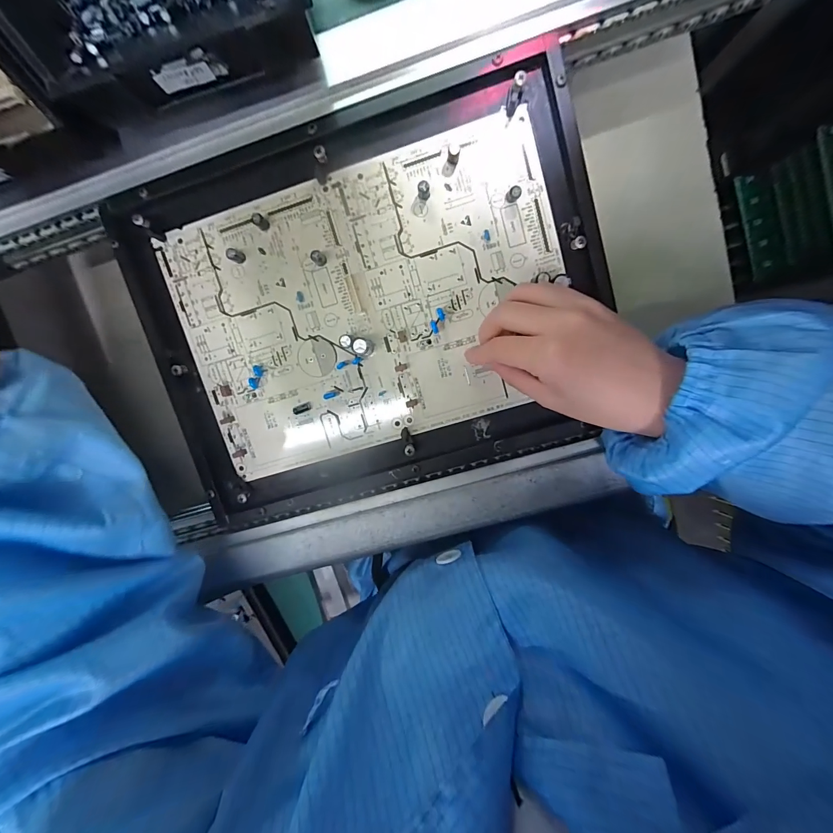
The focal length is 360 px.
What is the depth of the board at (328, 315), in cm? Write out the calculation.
Opposite edges: (163, 385), (598, 224)
Actual span ≈ 34.9 cm
Span in the image = sqrt((598 - 163)^2 + (385 - 224)^2) = 464 px
Depth = focal length * actual span / span in the image = 360 * 34.9 / 464 = 27.1 cm
